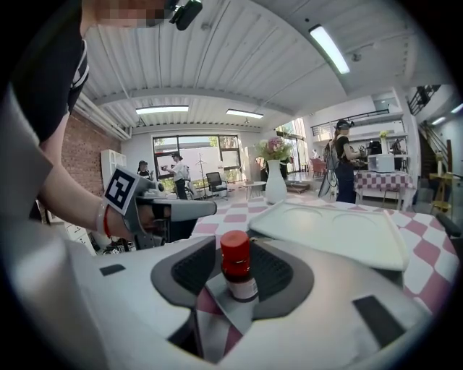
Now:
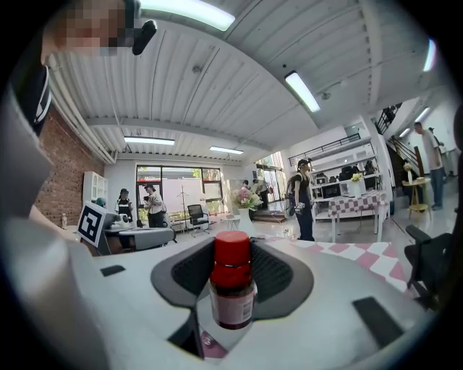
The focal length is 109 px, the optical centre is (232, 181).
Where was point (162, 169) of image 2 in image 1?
[178, 140]
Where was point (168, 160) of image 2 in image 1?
[184, 129]
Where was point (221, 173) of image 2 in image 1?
[238, 141]
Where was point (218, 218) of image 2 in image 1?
[237, 186]
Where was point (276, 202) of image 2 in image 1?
[296, 173]
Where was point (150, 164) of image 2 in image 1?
[165, 135]
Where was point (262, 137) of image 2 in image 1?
[284, 100]
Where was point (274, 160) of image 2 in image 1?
[296, 128]
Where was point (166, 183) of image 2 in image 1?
[183, 153]
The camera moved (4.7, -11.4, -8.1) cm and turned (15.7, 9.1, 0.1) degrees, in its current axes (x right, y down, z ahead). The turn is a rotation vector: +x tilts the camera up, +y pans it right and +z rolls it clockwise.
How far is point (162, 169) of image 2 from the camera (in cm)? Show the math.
Same point in image 1: (178, 140)
Lens distortion: too large to triangulate
Depth by eye ≈ 382.9 cm
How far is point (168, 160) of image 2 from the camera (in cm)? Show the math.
Same point in image 1: (184, 129)
Lens distortion: too large to triangulate
Depth by eye ≈ 376.7 cm
